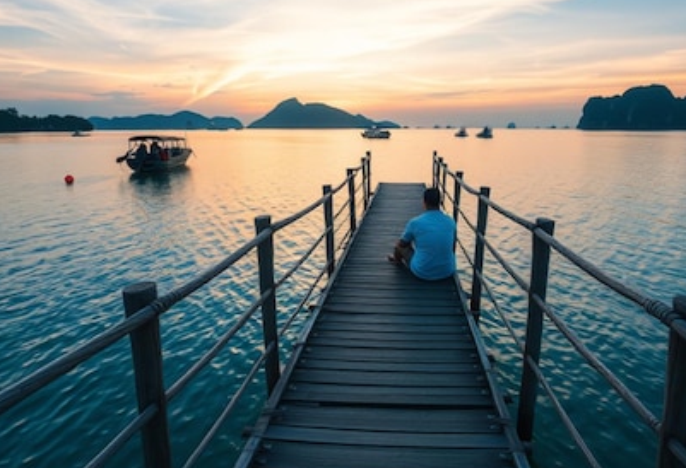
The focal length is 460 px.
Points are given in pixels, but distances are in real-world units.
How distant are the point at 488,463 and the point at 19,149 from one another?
306 ft

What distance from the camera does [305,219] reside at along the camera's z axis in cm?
2252

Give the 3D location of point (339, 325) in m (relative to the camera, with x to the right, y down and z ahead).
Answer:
(-0.04, 1.32, 6.68)

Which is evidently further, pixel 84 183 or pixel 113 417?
pixel 84 183

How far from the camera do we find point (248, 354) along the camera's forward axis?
30.5 ft

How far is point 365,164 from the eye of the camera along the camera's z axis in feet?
56.4

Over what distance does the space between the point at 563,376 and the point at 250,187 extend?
101ft

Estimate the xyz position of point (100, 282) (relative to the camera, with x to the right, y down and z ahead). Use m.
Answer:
(-6.86, 1.37, 13.44)

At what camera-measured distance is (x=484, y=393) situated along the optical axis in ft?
16.0

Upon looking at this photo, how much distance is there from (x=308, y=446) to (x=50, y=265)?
14.1 metres

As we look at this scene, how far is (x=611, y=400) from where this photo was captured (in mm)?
7195

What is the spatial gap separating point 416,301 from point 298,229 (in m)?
12.9

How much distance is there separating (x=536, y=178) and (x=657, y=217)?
18.5 meters

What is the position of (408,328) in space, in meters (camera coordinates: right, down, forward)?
(0.94, 1.35, 6.54)

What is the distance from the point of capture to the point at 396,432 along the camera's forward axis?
14.1 ft

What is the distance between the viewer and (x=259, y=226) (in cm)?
506

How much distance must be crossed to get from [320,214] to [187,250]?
901cm

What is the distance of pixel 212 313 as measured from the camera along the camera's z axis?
1127 cm

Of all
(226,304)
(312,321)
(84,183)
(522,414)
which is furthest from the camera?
(84,183)

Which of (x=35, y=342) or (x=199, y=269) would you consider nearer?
(x=35, y=342)

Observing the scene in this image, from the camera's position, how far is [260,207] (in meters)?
26.5

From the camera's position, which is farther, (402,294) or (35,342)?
(35,342)

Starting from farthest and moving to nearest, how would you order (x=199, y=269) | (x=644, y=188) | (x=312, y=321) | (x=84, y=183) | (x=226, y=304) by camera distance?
(x=84, y=183), (x=644, y=188), (x=199, y=269), (x=226, y=304), (x=312, y=321)
